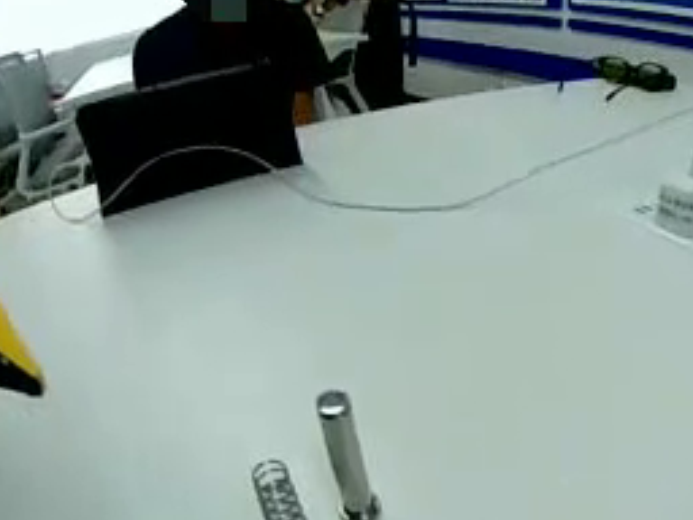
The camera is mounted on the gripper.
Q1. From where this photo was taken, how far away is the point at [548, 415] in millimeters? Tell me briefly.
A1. Looks like 235 millimetres.

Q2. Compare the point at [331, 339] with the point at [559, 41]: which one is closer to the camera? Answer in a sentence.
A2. The nearer one is the point at [331, 339].

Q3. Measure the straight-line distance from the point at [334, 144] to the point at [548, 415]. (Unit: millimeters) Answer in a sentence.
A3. That's roughly 497 millimetres.

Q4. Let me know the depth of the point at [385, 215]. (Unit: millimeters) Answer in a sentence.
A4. The point at [385, 215] sits about 464 millimetres away.

